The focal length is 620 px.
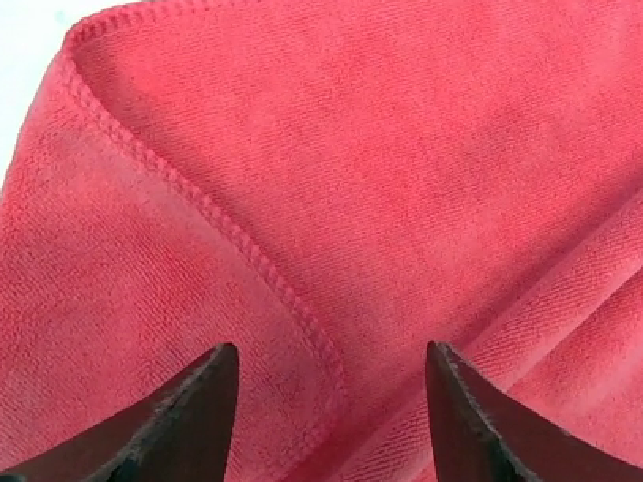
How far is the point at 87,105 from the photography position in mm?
168

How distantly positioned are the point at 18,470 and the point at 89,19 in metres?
0.134

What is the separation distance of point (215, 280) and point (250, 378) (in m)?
0.031

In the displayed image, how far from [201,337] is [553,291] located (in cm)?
10.7

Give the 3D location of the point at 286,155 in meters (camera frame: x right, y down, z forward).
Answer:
(-0.010, -0.025, 0.185)

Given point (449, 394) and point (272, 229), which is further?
point (272, 229)

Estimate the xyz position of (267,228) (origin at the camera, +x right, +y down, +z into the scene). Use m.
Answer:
(-0.016, -0.004, 0.186)

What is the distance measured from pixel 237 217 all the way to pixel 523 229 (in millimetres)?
89

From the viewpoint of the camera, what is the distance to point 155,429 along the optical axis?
93 mm

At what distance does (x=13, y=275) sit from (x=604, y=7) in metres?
0.197

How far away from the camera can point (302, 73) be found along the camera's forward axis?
0.185 meters

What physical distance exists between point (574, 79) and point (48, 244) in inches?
6.57

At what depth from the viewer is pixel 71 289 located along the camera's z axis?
0.598 feet

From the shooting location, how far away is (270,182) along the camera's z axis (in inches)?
7.31

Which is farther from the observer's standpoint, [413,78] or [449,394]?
[413,78]

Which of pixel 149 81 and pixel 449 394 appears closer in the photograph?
pixel 449 394

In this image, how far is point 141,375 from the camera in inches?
7.23

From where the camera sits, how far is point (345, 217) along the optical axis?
7.36 inches

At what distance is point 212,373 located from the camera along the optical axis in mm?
122

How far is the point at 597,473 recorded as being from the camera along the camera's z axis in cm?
7.0

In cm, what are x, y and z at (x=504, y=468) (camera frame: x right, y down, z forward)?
(2.3, 2.8, 7.4)
